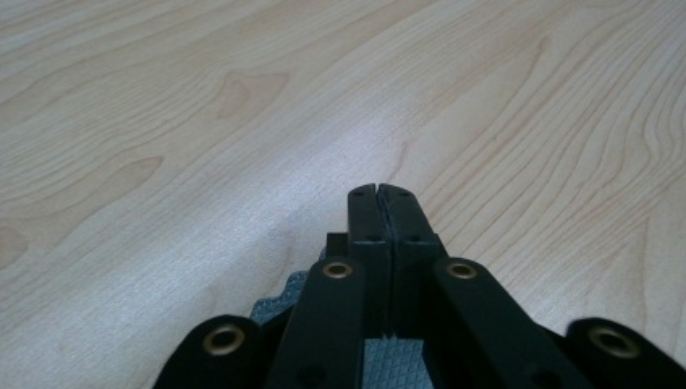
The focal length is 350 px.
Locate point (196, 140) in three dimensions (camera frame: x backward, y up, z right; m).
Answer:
(-0.146, 0.023, -0.061)

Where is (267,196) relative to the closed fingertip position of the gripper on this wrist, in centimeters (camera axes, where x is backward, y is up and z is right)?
(-2.7, 0.7, -4.0)

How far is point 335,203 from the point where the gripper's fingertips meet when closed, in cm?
3.2

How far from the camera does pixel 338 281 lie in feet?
0.231

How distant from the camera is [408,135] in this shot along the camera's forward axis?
15.9 cm

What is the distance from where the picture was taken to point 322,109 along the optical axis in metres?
0.160

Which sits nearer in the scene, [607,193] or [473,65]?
[607,193]

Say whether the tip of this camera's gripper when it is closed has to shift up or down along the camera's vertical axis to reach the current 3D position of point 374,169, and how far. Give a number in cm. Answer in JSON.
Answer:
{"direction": "up", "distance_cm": 1.8}

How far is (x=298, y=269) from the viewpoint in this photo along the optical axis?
13.0 centimetres

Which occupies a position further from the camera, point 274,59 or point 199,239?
point 274,59

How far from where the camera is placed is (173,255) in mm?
127

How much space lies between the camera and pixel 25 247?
123 millimetres

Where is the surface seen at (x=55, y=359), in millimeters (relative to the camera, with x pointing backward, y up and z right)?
(-111, -52, -91)

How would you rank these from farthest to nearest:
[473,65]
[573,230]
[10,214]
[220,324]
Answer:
1. [473,65]
2. [573,230]
3. [10,214]
4. [220,324]

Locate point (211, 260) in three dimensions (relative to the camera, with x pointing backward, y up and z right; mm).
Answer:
(-128, -24, -48)

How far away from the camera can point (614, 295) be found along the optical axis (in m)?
0.140

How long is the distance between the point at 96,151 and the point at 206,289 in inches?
2.88

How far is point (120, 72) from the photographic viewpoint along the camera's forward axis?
0.510 ft

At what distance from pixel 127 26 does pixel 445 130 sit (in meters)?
0.159

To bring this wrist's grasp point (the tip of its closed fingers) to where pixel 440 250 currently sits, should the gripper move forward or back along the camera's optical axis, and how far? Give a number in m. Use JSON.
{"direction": "back", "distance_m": 0.030}

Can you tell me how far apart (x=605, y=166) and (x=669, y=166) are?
34mm

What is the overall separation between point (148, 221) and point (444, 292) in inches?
4.43

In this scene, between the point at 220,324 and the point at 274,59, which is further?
the point at 274,59

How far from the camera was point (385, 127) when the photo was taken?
16.0 cm

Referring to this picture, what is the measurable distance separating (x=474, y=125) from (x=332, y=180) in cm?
7.5

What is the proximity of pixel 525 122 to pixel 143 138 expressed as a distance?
173 mm

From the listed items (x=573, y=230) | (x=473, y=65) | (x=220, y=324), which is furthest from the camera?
(x=473, y=65)
